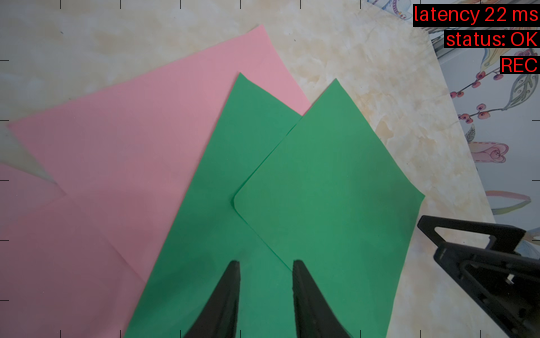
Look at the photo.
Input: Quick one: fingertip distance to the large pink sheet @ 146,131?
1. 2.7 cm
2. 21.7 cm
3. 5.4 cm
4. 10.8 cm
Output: 4
